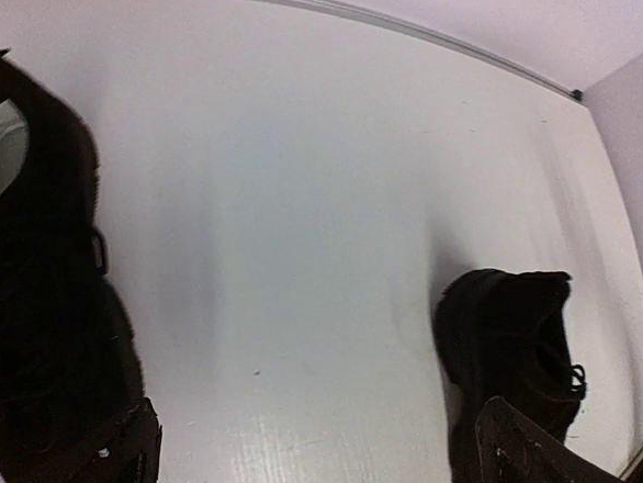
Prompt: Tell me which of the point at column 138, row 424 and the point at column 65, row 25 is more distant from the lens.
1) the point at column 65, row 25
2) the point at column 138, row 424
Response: 1) the point at column 65, row 25

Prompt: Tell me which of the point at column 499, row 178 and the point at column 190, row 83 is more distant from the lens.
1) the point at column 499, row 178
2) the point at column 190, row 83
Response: 1) the point at column 499, row 178

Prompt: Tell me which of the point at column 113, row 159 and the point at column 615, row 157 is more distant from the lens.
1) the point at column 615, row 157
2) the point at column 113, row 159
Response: 1) the point at column 615, row 157

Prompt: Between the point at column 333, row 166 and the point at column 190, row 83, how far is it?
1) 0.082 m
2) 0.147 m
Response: 2) 0.147 m

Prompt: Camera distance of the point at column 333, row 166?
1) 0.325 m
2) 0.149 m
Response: 1) 0.325 m

